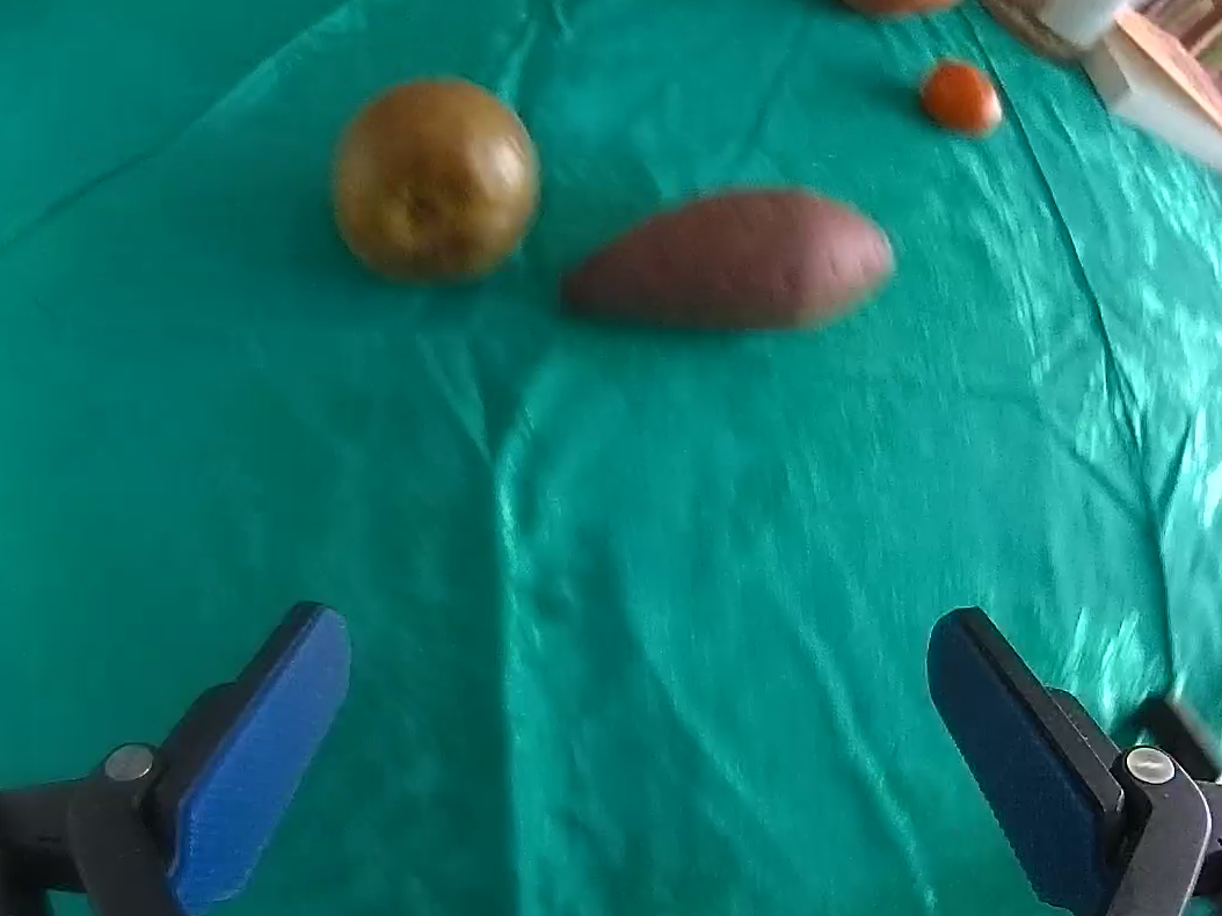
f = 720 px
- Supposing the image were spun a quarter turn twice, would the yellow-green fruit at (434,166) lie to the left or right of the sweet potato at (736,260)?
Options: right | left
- right
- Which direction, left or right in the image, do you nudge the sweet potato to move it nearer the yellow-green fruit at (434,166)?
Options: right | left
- left
